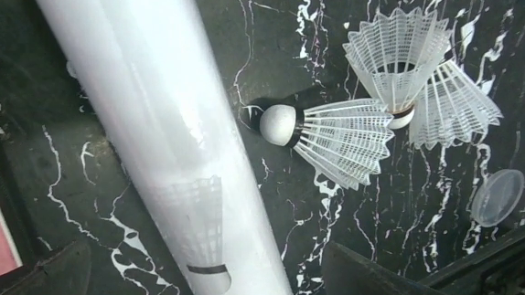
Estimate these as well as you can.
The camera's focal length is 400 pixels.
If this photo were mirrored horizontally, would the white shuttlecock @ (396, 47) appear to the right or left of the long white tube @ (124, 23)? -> left
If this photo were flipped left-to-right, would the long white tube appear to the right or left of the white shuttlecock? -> right
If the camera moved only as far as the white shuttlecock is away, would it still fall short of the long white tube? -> no
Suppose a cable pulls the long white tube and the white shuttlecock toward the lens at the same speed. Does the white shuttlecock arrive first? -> no
